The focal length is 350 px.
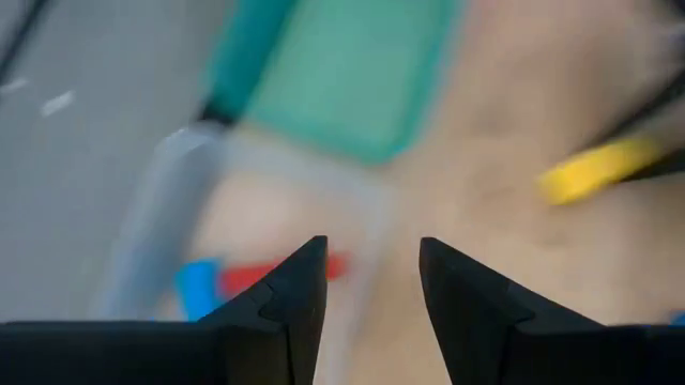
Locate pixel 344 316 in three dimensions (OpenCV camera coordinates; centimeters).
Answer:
(-0.1, 8.2, 23.6)

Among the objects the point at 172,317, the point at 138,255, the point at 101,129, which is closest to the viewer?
the point at 138,255

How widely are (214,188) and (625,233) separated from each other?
298 mm

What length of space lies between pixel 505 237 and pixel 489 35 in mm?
158

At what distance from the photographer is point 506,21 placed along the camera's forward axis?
273 mm

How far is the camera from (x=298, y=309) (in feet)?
0.21

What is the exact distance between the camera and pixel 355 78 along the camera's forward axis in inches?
10.32

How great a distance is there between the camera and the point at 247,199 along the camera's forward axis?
0.809ft

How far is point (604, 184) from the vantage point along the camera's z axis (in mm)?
251

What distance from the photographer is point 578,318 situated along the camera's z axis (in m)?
0.06

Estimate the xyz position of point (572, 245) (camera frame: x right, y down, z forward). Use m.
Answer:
(0.163, 0.035, 0.246)

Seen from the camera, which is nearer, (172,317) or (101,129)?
(172,317)

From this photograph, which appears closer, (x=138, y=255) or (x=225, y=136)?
(x=138, y=255)

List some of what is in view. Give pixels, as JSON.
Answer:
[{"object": "clear bin", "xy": [203, 214]}]

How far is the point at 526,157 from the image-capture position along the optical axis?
25.6 centimetres

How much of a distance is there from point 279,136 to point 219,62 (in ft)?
0.22

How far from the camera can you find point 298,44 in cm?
26.5
